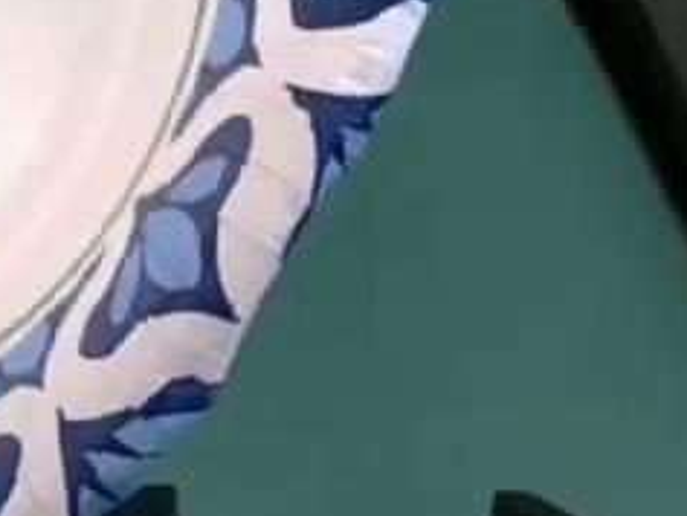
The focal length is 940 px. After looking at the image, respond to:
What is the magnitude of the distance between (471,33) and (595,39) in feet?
0.06

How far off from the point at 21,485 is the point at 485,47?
8.5 cm

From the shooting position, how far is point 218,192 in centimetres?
10.0

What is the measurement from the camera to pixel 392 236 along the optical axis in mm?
138

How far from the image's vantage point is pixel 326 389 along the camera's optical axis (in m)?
0.14

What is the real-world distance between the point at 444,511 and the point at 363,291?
36mm

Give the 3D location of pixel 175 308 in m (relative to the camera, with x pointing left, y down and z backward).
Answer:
(0.018, 0.005, -0.098)

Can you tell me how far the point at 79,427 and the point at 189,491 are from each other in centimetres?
4.7

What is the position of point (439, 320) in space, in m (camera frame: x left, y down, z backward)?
(-0.013, 0.009, -0.139)

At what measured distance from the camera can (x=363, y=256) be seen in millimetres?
138

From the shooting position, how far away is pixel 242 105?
0.10m

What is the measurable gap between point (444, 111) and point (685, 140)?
0.03 metres

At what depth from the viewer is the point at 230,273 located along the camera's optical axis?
98 mm

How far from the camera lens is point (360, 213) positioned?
5.38 inches

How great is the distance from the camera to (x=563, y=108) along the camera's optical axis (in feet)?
0.45

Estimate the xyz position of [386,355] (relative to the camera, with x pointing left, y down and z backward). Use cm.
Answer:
(-0.6, 1.5, -13.9)

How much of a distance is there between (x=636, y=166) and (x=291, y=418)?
0.199 feet

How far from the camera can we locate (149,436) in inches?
3.76
